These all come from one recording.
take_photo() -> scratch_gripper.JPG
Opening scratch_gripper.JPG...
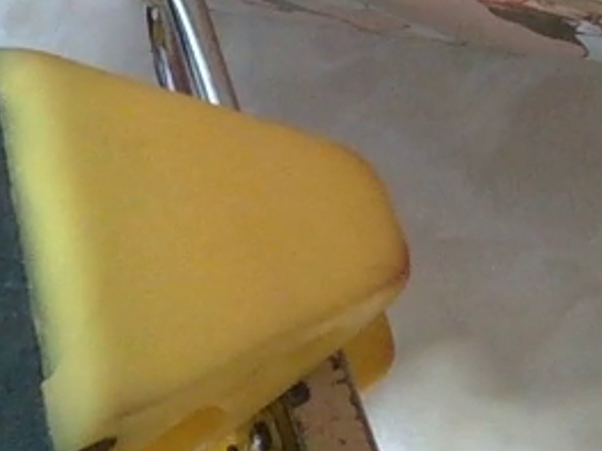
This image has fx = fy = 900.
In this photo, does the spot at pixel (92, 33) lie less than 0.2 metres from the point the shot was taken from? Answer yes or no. No
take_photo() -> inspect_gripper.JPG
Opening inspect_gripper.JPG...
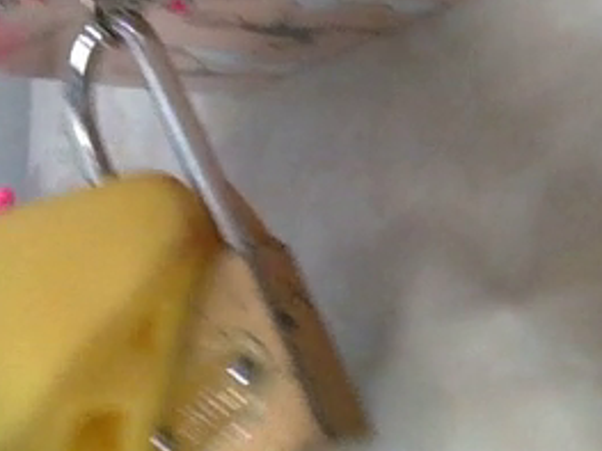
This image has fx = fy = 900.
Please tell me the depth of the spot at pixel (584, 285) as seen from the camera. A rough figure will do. Approximately 0.12 metres
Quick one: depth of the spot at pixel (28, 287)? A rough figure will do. Approximately 0.11 metres
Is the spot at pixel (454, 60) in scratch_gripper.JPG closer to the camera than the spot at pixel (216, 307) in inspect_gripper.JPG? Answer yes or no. No
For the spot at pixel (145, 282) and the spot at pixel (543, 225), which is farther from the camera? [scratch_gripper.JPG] The spot at pixel (543, 225)
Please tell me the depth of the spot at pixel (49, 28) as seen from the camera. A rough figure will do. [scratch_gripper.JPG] Approximately 0.27 metres
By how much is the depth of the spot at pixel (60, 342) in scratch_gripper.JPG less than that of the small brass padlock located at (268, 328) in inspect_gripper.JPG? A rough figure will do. 0.04 metres
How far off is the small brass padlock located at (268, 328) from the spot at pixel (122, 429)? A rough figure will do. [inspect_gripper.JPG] Approximately 0.02 metres
